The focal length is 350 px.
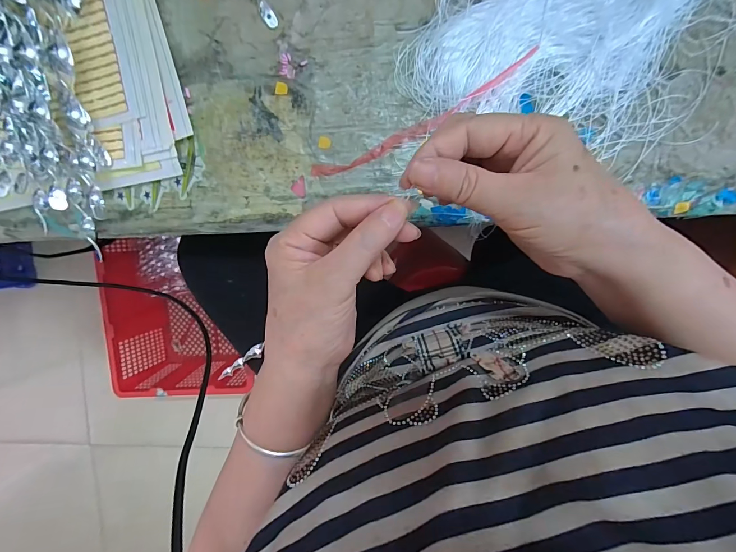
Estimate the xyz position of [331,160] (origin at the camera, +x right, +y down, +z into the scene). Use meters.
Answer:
(-0.034, -0.106, 0.322)

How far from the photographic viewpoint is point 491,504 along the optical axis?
0.516 ft

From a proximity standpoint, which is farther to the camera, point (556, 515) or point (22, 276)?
point (22, 276)

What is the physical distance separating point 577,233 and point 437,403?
115 millimetres

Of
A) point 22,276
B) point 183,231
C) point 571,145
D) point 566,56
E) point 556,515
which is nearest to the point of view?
point 556,515

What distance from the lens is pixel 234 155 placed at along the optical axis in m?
0.329

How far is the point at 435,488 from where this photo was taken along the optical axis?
162mm

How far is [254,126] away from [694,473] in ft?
1.228

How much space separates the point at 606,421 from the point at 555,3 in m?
0.316

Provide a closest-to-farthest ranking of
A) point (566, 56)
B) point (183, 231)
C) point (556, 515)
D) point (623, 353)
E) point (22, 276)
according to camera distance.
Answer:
point (556, 515)
point (623, 353)
point (566, 56)
point (183, 231)
point (22, 276)

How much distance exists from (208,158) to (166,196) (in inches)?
2.21

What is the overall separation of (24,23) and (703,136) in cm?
57.4

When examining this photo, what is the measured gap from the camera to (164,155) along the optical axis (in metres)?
0.324

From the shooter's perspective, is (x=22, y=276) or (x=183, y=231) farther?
(x=22, y=276)

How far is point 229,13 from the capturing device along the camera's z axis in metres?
0.317

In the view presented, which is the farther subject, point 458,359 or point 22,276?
point 22,276

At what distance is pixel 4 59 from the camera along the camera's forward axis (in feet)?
0.932

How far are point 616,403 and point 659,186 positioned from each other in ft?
0.755

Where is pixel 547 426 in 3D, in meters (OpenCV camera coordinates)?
(0.089, 0.075, 0.175)

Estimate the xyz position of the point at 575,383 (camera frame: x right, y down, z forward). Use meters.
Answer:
(0.107, 0.056, 0.181)

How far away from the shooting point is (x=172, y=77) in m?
0.322

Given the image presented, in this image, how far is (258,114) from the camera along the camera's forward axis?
0.325 metres

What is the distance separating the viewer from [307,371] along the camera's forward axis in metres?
0.201
